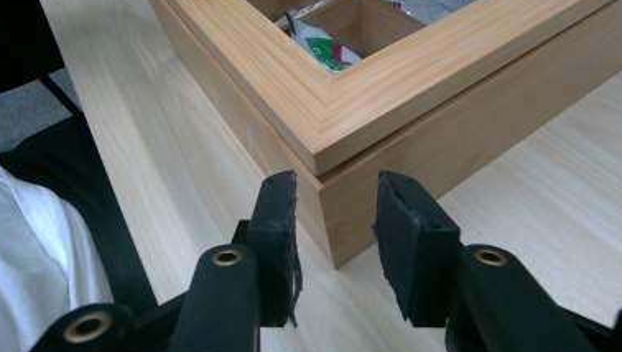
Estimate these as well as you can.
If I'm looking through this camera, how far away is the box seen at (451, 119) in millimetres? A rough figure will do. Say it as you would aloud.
one hundred thirty-three millimetres

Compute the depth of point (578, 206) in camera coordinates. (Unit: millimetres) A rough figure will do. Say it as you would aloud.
one hundred seventy-seven millimetres

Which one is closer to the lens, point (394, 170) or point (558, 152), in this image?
point (394, 170)

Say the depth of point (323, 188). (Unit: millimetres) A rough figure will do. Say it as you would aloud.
one hundred fourteen millimetres

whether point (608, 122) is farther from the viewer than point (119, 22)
no

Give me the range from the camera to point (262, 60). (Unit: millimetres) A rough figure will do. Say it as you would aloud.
one hundred twenty-five millimetres

